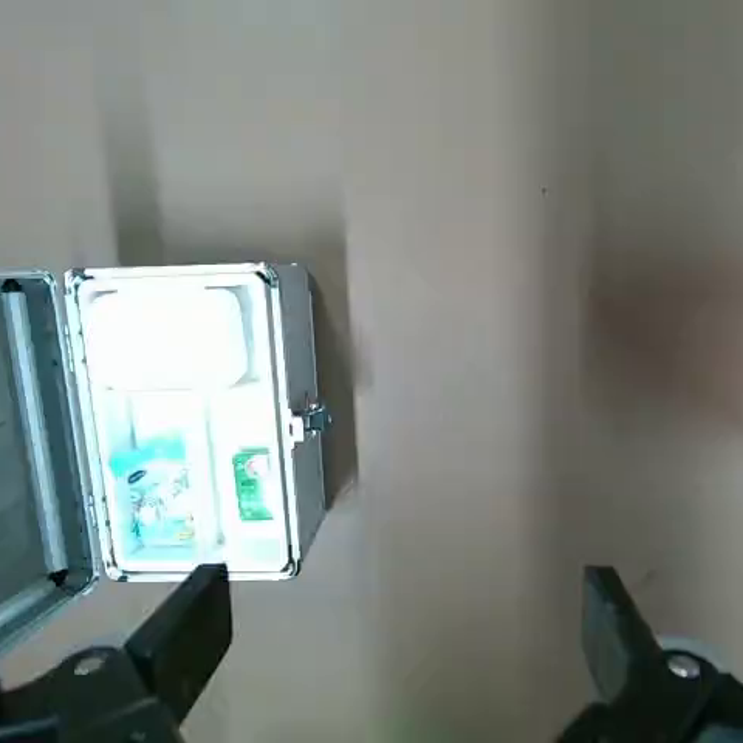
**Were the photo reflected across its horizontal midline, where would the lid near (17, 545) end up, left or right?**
left

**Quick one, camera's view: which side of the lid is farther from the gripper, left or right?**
left

